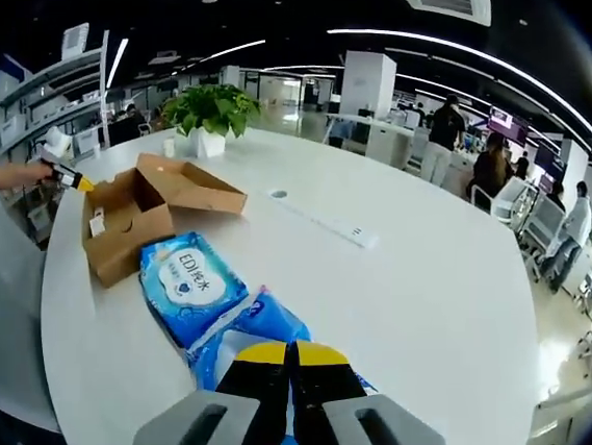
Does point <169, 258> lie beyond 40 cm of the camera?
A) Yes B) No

B)

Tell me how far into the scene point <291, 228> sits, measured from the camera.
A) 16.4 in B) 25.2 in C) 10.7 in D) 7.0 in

A)

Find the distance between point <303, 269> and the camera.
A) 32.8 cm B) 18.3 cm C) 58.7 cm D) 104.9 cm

A)

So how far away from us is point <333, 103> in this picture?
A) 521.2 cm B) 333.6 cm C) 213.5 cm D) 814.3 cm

A)

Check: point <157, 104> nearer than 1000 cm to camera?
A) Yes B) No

A)

